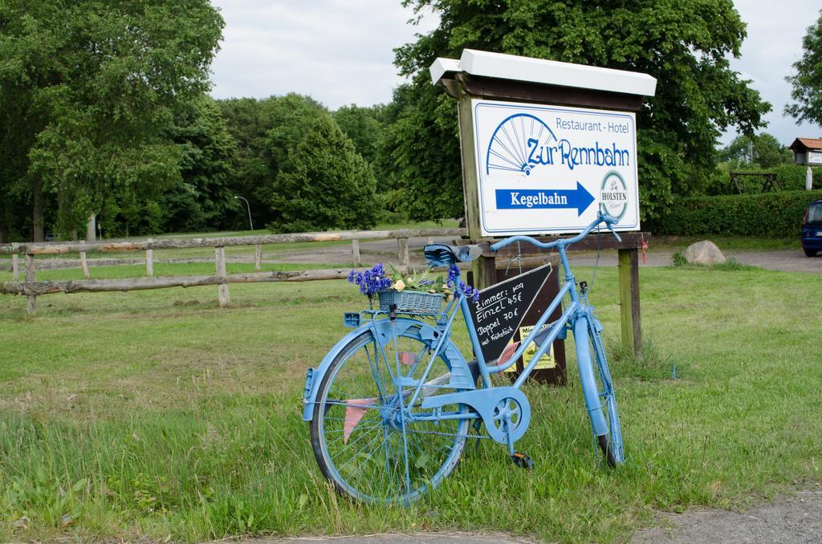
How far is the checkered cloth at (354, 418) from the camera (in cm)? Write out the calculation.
Edge pixels: (375, 398), (344, 443)
Real span ≈ 26.8 cm
Apparent span = √((375 − 344)² + (443 − 398)²) = 55 px
Focal length ≈ 750 px
Distance = focal length × real span / apparent span = 750 × 26.8 / 55 = 365.5 cm
